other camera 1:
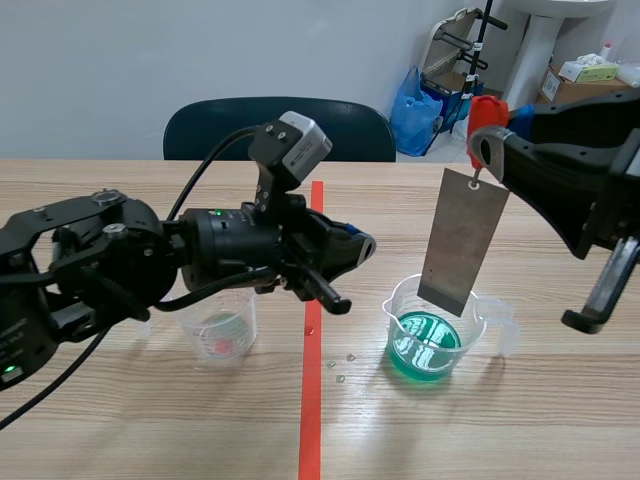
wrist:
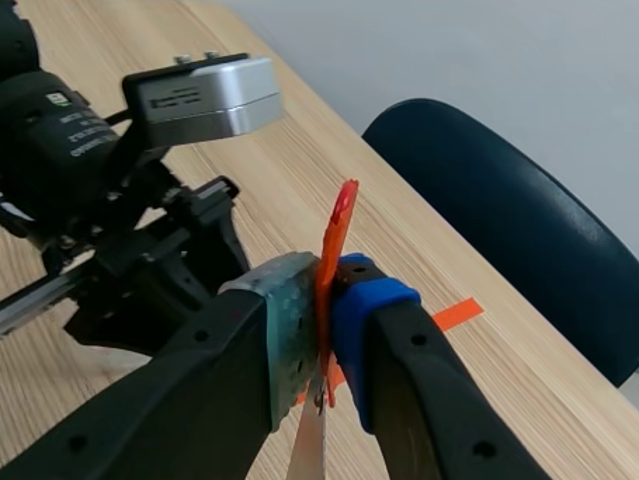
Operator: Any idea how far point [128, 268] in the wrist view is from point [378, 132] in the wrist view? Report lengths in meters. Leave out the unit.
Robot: 0.530
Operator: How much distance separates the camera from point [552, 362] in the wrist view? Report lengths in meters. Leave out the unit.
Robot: 0.518
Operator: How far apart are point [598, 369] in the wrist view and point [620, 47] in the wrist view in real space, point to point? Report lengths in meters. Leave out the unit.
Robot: 0.652
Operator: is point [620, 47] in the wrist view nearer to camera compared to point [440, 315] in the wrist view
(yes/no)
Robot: no
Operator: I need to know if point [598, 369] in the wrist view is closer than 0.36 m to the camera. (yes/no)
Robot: no
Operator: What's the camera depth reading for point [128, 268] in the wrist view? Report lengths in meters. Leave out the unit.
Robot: 0.245
